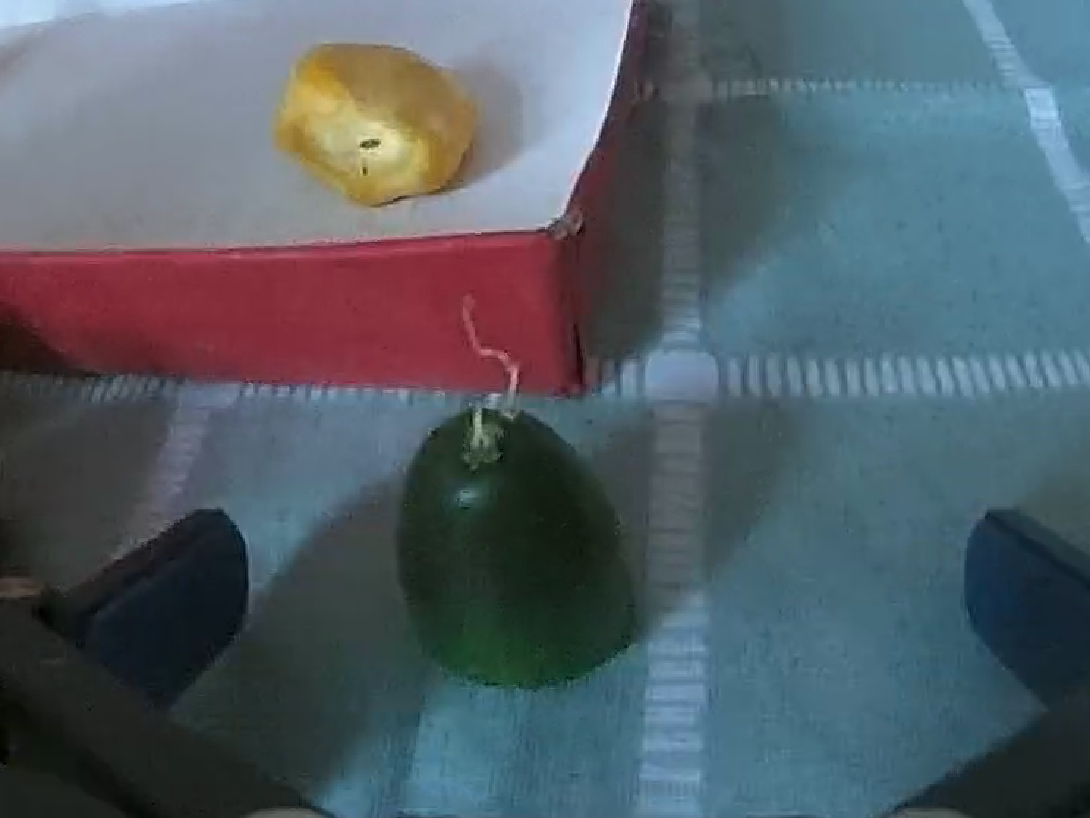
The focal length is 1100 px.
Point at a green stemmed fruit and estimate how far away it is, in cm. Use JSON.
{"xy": [516, 569], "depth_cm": 13.2}
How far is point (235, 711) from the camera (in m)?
0.14
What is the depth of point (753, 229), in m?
0.23
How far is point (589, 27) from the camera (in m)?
0.30
